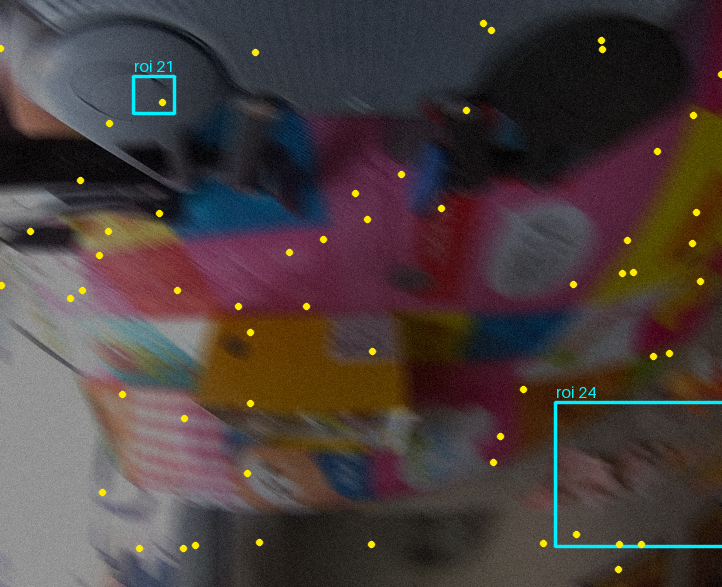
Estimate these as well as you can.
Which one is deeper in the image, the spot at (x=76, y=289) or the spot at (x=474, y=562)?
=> The spot at (x=474, y=562)
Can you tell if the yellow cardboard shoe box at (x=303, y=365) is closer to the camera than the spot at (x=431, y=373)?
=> Yep
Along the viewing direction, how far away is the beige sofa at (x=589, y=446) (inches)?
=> About 34.7 inches
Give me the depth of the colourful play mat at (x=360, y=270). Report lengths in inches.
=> About 8.4 inches
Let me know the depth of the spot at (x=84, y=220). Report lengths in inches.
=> About 6.9 inches
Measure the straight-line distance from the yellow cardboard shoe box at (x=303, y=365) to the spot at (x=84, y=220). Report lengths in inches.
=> About 7.6 inches
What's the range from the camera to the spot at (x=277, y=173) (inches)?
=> About 4.0 inches
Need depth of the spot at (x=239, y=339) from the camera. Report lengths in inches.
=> About 9.9 inches
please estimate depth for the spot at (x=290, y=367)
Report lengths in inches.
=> About 9.3 inches
